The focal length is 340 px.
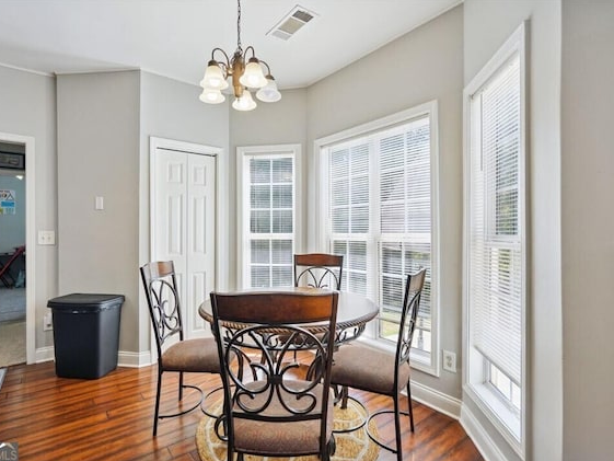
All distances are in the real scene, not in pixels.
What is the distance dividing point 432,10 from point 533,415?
94.3 inches

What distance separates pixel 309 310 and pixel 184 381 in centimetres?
204

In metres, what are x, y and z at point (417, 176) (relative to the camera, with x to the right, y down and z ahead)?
(0.82, -0.40, 2.54)

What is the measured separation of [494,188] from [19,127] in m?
3.86

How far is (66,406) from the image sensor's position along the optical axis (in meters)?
2.27

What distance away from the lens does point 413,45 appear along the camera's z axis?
2.49 m

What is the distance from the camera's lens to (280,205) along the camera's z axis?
11.7 feet

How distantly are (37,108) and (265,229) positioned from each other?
7.86ft

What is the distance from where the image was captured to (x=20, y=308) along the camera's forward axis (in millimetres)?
5057

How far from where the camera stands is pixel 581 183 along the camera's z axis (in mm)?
1131

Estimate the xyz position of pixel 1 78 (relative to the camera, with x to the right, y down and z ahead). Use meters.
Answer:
(-2.72, -1.36, 2.94)

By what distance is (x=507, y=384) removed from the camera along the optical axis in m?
1.85

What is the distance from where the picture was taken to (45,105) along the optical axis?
3108 millimetres

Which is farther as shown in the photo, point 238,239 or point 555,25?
point 238,239

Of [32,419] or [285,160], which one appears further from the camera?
[285,160]

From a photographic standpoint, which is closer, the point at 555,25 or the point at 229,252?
the point at 555,25

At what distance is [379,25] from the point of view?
2466 millimetres

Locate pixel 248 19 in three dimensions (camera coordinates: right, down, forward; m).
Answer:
(-0.41, -1.49, 2.38)

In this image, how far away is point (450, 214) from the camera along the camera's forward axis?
225cm

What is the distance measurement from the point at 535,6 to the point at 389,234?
1688 millimetres

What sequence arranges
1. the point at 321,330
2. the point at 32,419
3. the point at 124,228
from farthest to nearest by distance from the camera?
the point at 124,228, the point at 32,419, the point at 321,330

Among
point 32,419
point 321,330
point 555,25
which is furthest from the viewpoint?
point 32,419

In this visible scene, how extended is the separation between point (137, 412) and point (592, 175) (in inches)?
107
